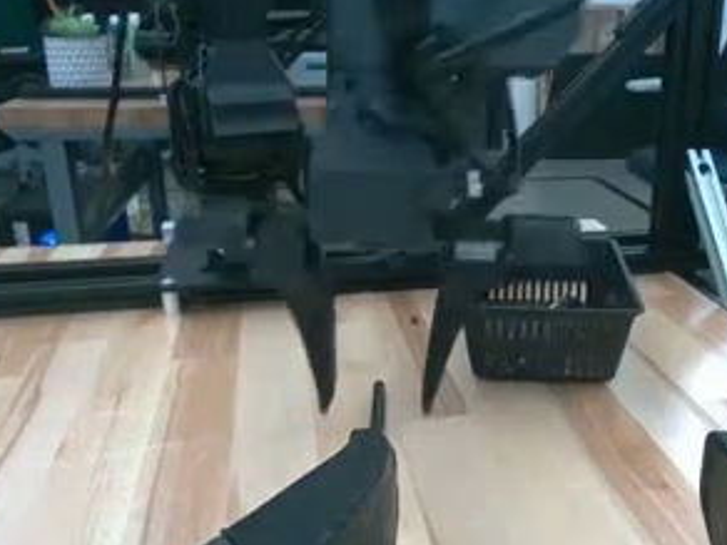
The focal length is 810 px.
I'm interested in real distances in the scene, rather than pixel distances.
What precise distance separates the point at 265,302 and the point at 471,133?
0.358 metres

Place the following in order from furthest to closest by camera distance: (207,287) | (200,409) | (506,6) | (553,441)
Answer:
1. (207,287)
2. (200,409)
3. (553,441)
4. (506,6)

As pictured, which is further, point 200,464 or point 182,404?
point 182,404

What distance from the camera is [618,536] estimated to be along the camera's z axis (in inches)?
13.40

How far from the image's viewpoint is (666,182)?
0.658 m

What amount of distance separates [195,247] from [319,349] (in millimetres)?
322

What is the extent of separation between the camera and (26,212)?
97.34 inches

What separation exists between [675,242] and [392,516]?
63.4cm

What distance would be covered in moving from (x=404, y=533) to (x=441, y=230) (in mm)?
137

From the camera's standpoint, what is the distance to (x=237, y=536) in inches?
2.93

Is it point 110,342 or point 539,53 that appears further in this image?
point 110,342

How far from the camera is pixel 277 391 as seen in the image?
1.634 ft

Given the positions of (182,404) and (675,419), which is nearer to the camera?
(675,419)

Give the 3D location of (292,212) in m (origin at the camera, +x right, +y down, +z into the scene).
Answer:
(-0.030, -0.026, 0.376)

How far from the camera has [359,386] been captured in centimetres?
49.6

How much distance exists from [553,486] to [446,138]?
0.179m

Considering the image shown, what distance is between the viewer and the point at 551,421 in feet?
1.445

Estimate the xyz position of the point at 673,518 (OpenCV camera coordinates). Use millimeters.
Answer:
(142, 114, 349)

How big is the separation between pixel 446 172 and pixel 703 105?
0.412m

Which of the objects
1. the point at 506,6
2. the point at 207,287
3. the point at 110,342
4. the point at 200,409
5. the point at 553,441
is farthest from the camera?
the point at 207,287

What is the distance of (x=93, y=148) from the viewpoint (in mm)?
2048

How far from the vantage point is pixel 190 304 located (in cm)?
64.8

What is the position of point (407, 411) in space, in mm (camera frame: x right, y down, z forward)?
(26, 81, 464)
